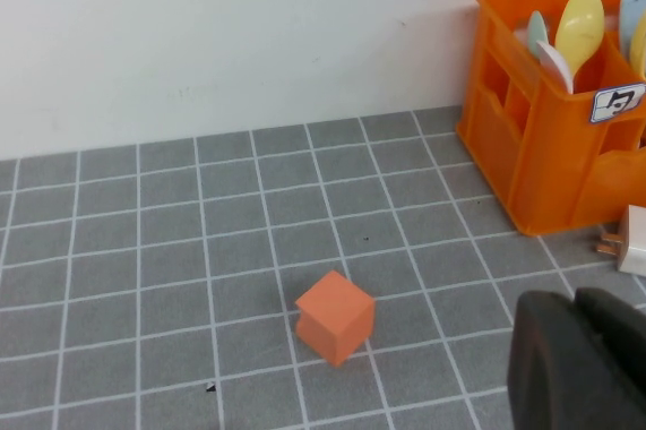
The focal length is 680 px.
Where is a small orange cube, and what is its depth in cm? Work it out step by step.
Position in the image: (336, 317)
Endpoints: (309, 345), (359, 288)
Apparent size = √((359 − 309)² + (345 − 288)²) = 76 px
True size ≈ 5.0 cm
Depth = focal length × true size ÷ apparent size = 680 × 5.0 ÷ 76 = 44.7 cm
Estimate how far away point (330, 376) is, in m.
0.437
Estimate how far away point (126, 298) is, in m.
0.488
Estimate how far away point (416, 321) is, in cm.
46.6
